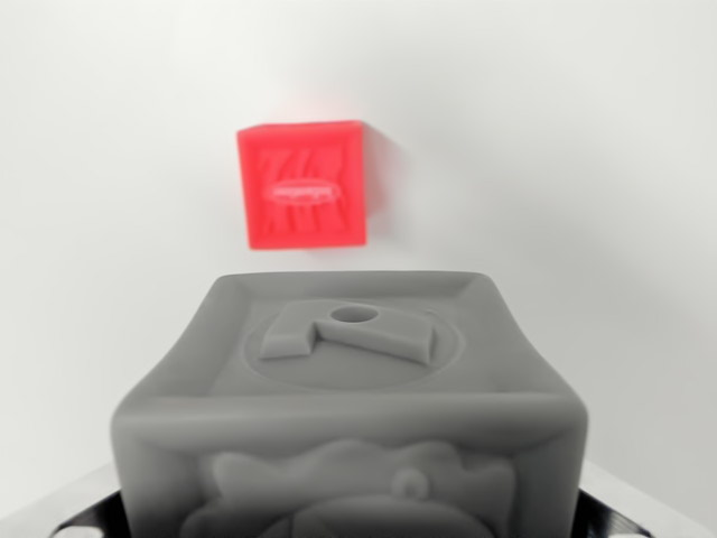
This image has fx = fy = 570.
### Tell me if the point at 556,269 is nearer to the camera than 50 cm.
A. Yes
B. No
A. Yes

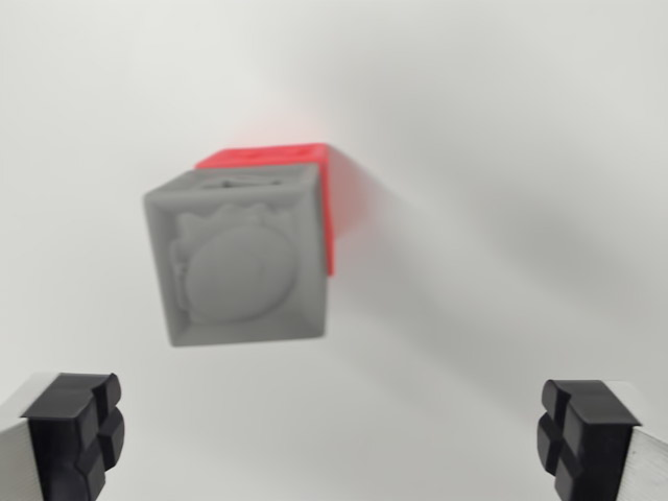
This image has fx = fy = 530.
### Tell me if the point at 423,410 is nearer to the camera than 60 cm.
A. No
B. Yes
B. Yes

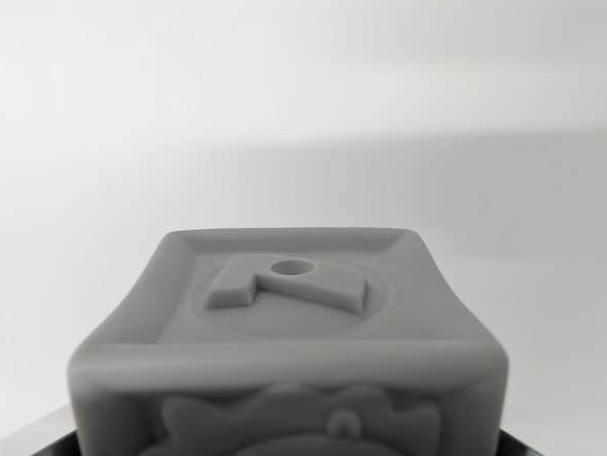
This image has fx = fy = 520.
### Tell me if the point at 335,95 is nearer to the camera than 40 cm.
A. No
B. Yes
B. Yes

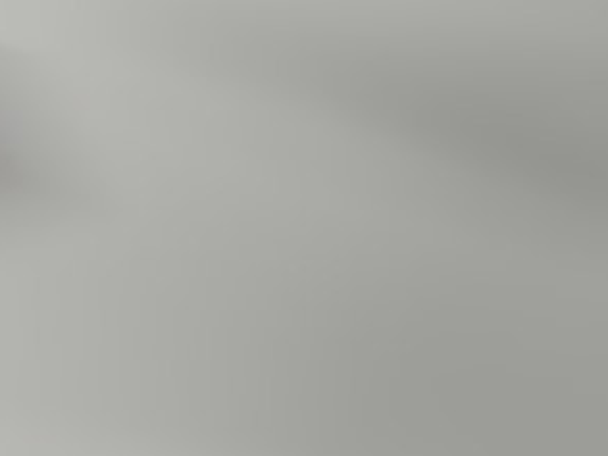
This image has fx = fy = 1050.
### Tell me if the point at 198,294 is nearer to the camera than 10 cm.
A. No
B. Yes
A. No

